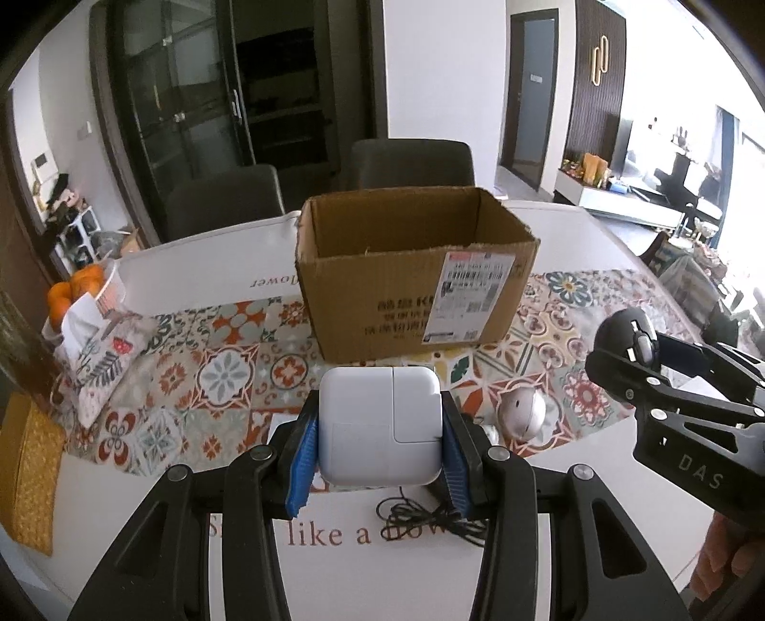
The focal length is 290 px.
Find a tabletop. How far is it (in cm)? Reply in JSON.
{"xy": [564, 225], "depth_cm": 59.5}
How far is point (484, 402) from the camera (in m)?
0.31
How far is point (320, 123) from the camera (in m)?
2.59
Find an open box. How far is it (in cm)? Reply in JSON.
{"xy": [411, 282], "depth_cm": 26.9}
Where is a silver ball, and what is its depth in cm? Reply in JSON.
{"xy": [521, 413], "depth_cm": 26.9}
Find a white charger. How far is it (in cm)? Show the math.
Location: (380, 425)
Edge pixels: (318, 428), (443, 427)
Apparent span = √((443 - 318)² + (428 - 427)²) = 125 px
True span ≈ 4.2 cm
Distance from the camera = focal length · true span / apparent span = 290 · 4.2 / 125 = 9.7 cm
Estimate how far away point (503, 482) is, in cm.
6.2
